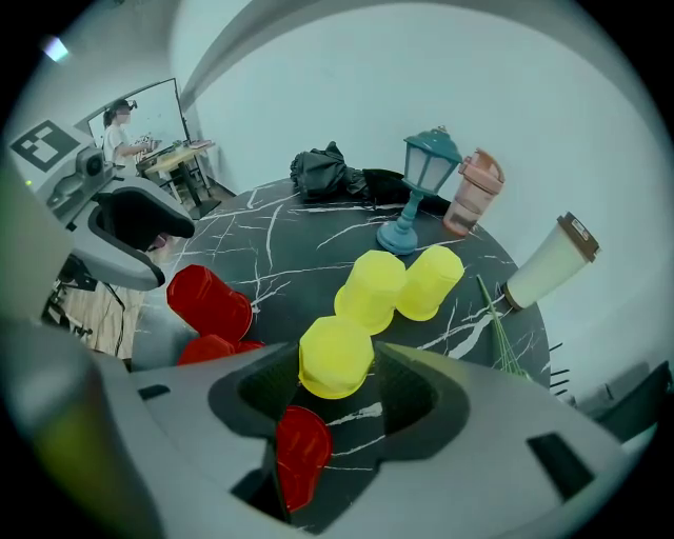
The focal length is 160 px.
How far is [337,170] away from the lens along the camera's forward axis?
0.336 metres

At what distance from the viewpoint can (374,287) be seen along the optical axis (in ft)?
0.408

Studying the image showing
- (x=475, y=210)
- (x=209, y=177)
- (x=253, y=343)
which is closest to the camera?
(x=253, y=343)

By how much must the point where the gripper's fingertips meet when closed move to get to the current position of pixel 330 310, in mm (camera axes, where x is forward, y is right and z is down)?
(84, 0, 0)

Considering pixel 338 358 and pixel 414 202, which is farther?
pixel 414 202

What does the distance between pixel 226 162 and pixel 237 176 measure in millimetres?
250

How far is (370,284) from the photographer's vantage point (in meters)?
0.126

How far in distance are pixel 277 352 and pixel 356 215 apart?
0.984 feet

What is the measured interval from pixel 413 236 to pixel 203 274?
0.295m

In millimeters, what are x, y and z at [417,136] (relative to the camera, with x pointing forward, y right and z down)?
(149, 100, -161)

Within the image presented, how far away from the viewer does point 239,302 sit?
0.164 m

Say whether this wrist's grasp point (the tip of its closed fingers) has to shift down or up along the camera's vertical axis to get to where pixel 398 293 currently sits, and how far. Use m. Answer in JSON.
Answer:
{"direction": "up", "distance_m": 0.031}

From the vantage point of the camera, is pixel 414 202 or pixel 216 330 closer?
pixel 216 330

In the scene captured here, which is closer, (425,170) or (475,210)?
(425,170)

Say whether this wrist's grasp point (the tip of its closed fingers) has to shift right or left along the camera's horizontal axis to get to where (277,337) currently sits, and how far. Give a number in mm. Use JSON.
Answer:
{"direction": "left", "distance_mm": 59}

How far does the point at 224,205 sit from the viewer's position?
327 mm

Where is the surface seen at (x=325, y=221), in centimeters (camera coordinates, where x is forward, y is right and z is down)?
(30.2, -1.9, -8.9)

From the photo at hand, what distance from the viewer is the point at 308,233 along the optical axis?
27.7cm

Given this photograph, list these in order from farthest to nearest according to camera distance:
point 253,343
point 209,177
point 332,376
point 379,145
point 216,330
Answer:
point 209,177
point 379,145
point 253,343
point 216,330
point 332,376

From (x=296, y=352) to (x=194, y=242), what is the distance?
0.313 m

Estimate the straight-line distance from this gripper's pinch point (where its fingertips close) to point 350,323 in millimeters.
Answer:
23

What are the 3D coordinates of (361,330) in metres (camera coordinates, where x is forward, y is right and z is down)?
(0.099, 0.017, 0.041)

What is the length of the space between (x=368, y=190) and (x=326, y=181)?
98 millimetres

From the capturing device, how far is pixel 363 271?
0.438ft

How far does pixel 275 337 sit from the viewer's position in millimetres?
164

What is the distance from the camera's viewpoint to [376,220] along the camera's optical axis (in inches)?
12.44

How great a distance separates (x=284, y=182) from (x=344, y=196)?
186 millimetres
